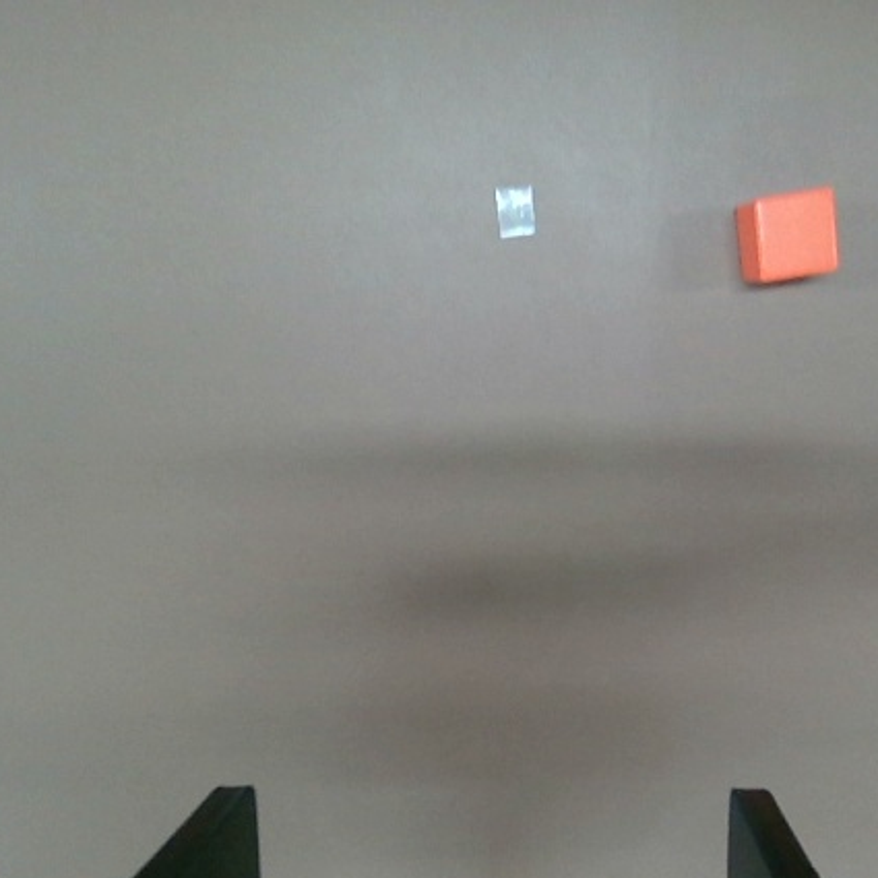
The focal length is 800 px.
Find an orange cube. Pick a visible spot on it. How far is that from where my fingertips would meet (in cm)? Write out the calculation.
Where the fingertips would meet: pixel (495, 807), depth ≈ 16.4 cm
Orange cube: pixel (790, 228), depth ≈ 49.3 cm
Ahead = object depth − fingertip depth = 49.3 − 16.4 = 32.9 cm
Right of the fingertips ≈ 16.1 cm
Down from the fingertips ≈ -23.3 cm
Straight-line distance = √(ahead² + right² + down²) = √(32.9² + 16.1² + (-23.3)²) = 43.4 cm
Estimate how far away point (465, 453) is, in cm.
57.7
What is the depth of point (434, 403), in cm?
56.8
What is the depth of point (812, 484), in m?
0.585
